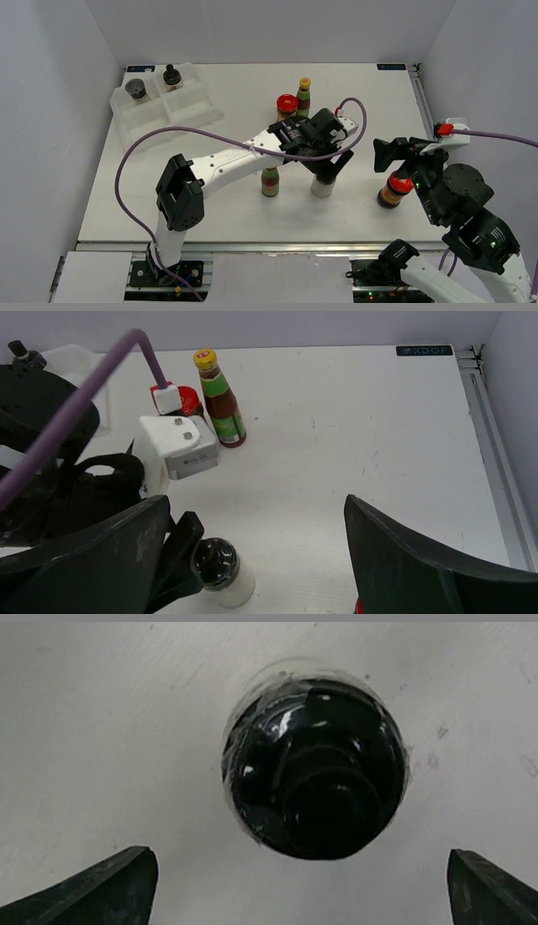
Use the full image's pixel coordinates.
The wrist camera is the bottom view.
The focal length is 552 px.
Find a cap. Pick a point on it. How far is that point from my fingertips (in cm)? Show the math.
Where the fingertips would meet: at (299, 861), depth: about 14.9 cm
Cap: at (314, 773), depth: about 13.5 cm
Ahead = object depth - fingertip depth = 13.5 - 14.9 = -1.4 cm
Right of the fingertips: about 0.4 cm
Down from the fingertips: about -2.3 cm
Straight-line distance = sqrt(ahead^2 + right^2 + down^2) = sqrt((-1.4)^2 + 0.4^2 + (-2.3)^2) = 2.7 cm
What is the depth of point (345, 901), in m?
0.301
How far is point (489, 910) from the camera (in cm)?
11.1
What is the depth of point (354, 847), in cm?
14.0
